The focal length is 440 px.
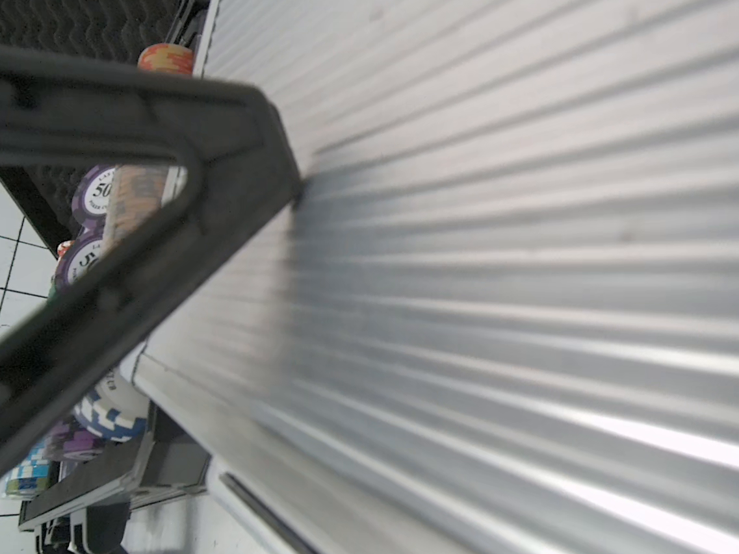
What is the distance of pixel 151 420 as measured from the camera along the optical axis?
160mm

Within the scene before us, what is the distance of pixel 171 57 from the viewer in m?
0.234

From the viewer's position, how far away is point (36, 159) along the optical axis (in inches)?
2.94

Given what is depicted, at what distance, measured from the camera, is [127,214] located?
195 millimetres

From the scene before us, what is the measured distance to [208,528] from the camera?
0.219 metres

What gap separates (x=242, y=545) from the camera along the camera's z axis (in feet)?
0.625

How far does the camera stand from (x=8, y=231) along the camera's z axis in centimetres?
56.8

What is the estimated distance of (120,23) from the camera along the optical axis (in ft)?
1.033

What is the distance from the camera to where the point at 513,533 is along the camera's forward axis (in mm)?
57
